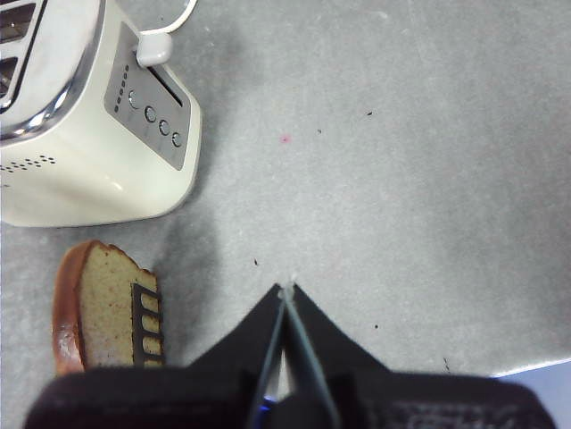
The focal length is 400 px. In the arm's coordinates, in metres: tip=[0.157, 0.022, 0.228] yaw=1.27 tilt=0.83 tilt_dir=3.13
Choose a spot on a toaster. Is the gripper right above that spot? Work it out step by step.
Toaster: at (100, 129)
Spot straight below the gripper: (369, 349)
Gap right in the image ≈ -0.165 m
Gap up in the image ≈ 0.140 m
Image right, in the arm's axes = (cos(yaw), sin(yaw)) = (cos(1.27), sin(1.27)) = (0.296, 0.955)
Image up, in the arm's axes = (-sin(yaw), cos(yaw)) = (-0.955, 0.296)
Move = gap right × image right + gap up × image up = -0.165 × (0.296, 0.955) + 0.140 × (-0.955, 0.296) = (-0.183, -0.116) m
New position = tip + move = (0.157, 0.022) + (-0.183, -0.116) = (-0.026, -0.094) m
Length of the move = √((-0.183)² + (-0.116)²) = 0.217 m
Lined up (within 0.02 m)? 0.217 ≥ 0.02, so no
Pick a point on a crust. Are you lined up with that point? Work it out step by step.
Crust: at (66, 339)
Spot straight below the gripper: (369, 349)
Gap right in the image ≈ -0.172 m
Gap up in the image ≈ -0.002 m
Image right, in the arm's axes = (cos(yaw), sin(yaw)) = (cos(1.27), sin(1.27)) = (0.296, 0.955)
Image up, in the arm's axes = (-sin(yaw), cos(yaw)) = (-0.955, 0.296)
Move = gap right × image right + gap up × image up = -0.172 × (0.296, 0.955) + (-0.002) × (-0.955, 0.296) = (-0.049, -0.165) m
New position = tip + move = (0.157, 0.022) + (-0.049, -0.165) = (0.108, -0.143) m
Length of the move = √((-0.049)² + (-0.165)²) = 0.172 m
Lined up (within 0.02 m)? 0.172 ≥ 0.02, so no
